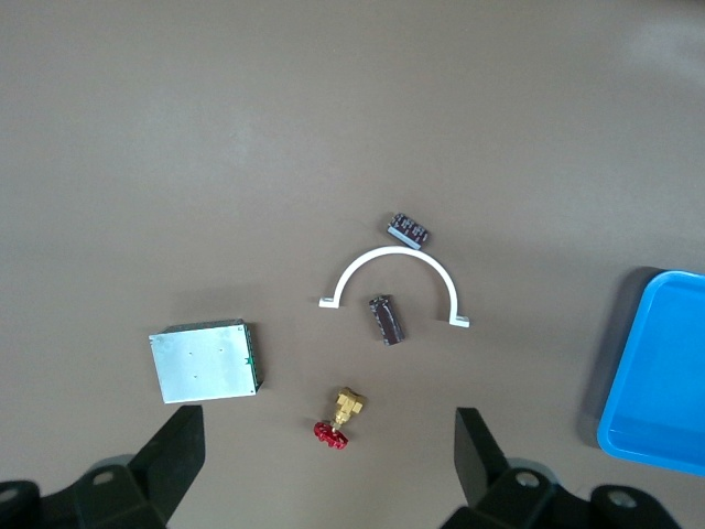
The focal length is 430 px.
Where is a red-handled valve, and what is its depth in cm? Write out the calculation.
Position in the image: (328, 435)
Edge pixels: (314, 425), (345, 446)
Span in pixels = √((345 - 314)² + (446 - 425)²) = 37 px
Actual span ≈ 5.1 cm
Depth = focal length · actual span / span in pixels = 430 · 5.1 / 37 = 59.3 cm
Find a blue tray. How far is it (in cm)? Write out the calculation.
Position in the image: (652, 423)
Edge pixels: (651, 280), (651, 464)
Span in pixels = 464 - 280 = 184 px
Actual span ≈ 24.9 cm
Depth = focal length · actual span / span in pixels = 430 · 24.9 / 184 = 58.2 cm
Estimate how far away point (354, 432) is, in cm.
61.2
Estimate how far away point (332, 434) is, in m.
0.581
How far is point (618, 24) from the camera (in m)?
0.515
